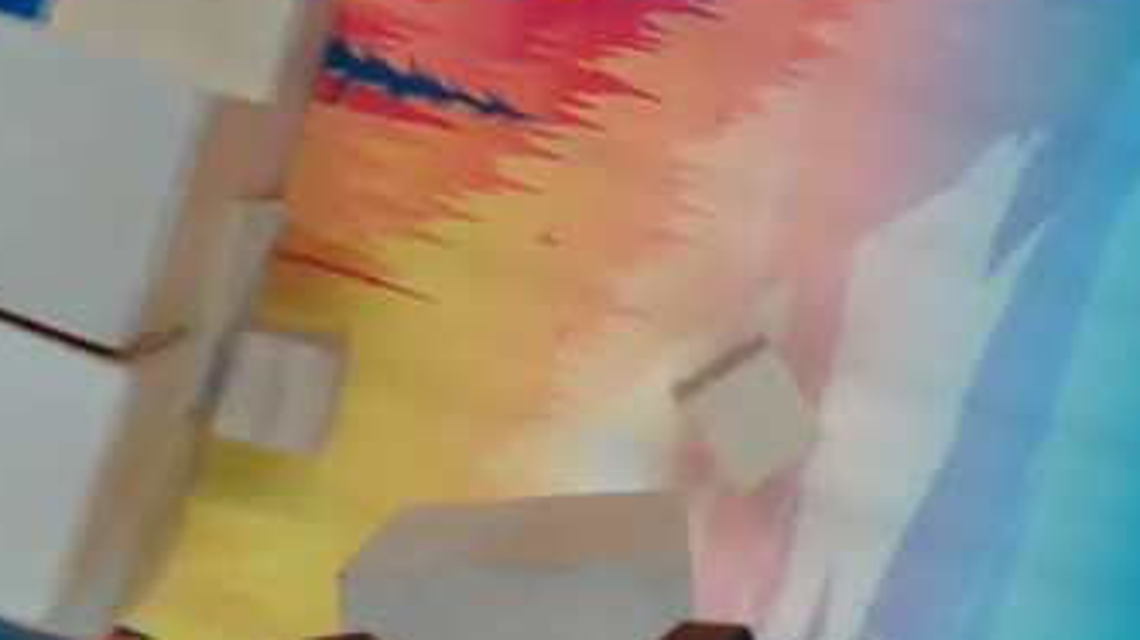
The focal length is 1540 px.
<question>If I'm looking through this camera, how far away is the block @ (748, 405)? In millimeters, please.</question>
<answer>Roughly 421 mm.</answer>
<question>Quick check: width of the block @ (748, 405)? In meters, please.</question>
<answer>Something like 0.029 m.</answer>
